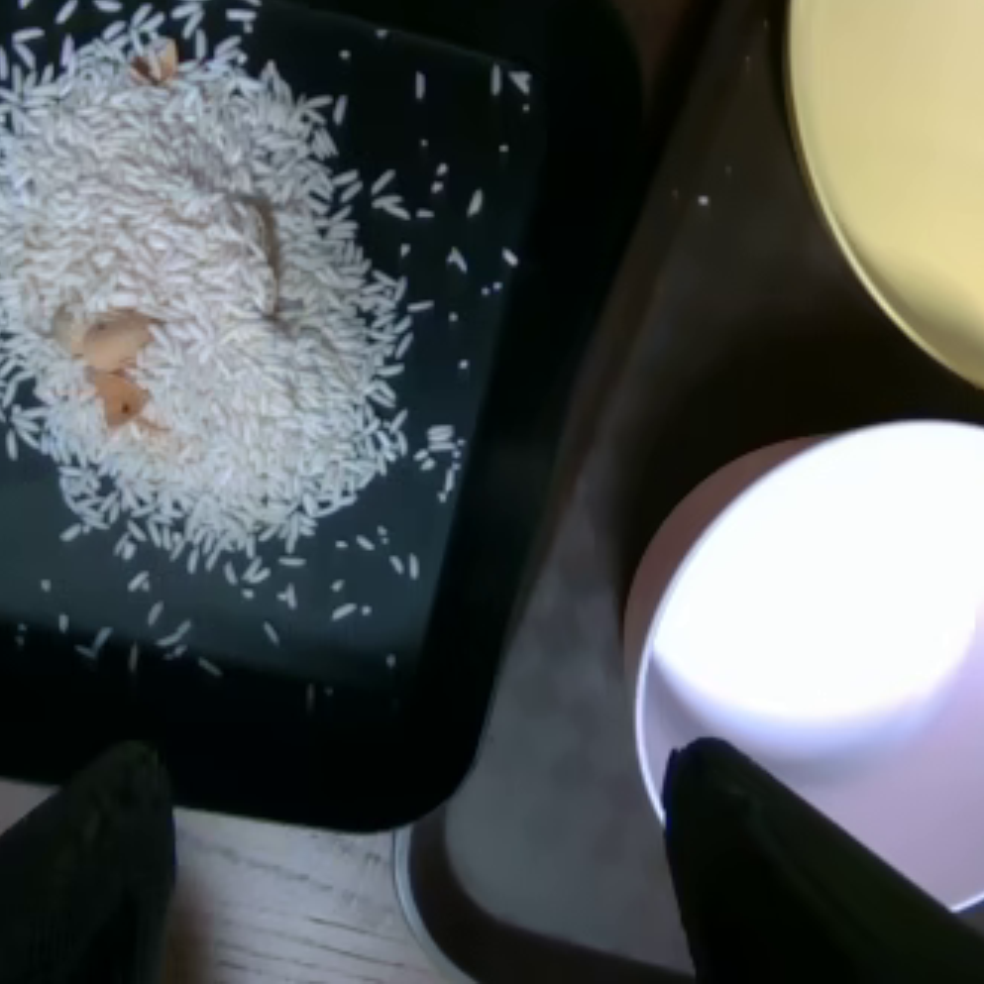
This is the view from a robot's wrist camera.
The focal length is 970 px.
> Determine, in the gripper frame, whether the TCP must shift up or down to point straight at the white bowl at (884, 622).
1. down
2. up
1
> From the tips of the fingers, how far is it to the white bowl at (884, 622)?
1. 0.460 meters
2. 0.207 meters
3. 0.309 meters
2
